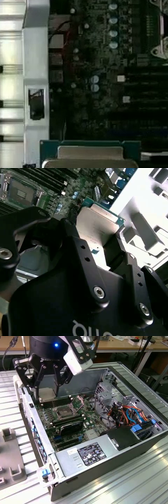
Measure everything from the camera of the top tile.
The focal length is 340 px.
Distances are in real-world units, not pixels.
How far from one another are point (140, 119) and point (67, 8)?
14.4cm

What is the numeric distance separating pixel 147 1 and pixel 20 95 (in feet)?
0.578

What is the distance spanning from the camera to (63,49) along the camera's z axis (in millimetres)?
352

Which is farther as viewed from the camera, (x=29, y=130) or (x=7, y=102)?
(x=7, y=102)

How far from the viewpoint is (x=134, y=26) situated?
1.182ft

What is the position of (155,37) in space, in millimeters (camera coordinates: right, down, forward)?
(77, -51, 367)

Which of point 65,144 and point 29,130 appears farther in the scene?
point 29,130

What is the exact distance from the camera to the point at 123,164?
0.490 ft

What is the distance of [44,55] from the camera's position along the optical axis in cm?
21.7

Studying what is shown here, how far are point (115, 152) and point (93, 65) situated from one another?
22.0 cm

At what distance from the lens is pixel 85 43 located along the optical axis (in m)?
0.366

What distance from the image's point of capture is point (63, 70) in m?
0.360

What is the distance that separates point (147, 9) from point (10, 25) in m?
0.155

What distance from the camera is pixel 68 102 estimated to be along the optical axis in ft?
1.214

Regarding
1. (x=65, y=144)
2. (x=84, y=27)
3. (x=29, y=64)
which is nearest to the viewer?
(x=65, y=144)

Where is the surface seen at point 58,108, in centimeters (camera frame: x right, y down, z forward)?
(-2.6, 2.5, 35.2)

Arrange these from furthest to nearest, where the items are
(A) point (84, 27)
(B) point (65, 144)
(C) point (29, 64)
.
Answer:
(A) point (84, 27) > (C) point (29, 64) > (B) point (65, 144)

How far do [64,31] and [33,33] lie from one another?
0.124 m

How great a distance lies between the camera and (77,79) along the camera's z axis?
1.203 feet

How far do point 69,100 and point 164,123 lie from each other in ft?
0.341

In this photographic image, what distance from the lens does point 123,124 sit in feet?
1.218

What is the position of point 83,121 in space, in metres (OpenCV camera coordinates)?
(-0.001, 0.040, 0.372)
